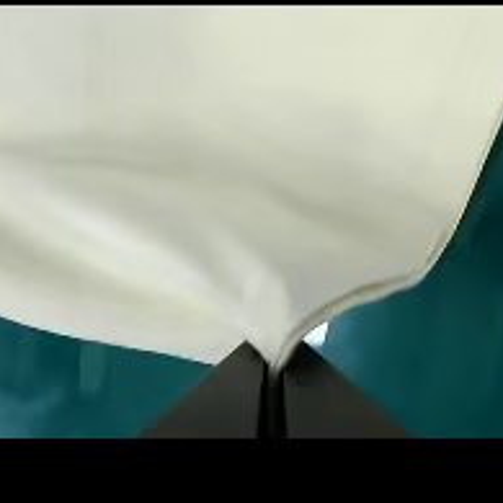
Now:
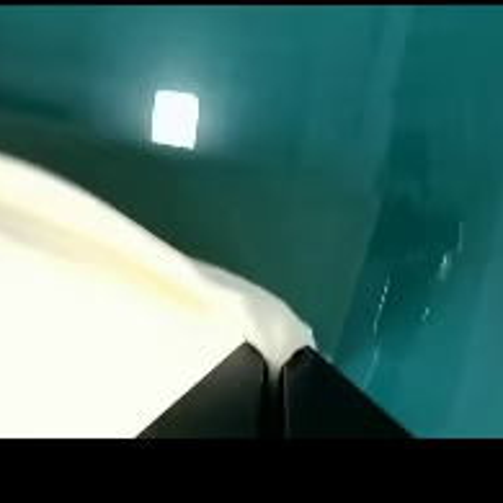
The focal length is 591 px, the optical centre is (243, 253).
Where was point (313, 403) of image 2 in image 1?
on the gripper
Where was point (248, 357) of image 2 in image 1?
on the gripper
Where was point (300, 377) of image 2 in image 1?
on the gripper
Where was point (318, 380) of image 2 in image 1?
on the gripper
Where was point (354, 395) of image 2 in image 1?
on the gripper
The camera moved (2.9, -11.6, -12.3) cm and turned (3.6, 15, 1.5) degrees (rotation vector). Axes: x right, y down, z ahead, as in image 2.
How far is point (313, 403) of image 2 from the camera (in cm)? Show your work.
Same point in image 1: it moves with the camera, so can't triangulate
Estimated depth ≈ 11.7 cm
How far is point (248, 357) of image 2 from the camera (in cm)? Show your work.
Same point in image 1: it moves with the camera, so can't triangulate
Estimated depth ≈ 14.2 cm
